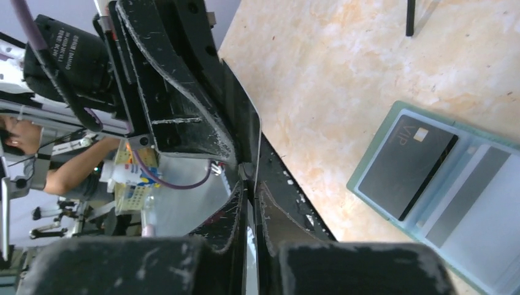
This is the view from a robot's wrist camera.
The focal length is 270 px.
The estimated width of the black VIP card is 5.2 cm.
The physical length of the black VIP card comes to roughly 8.4 cm.
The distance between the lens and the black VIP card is 23.2 cm.
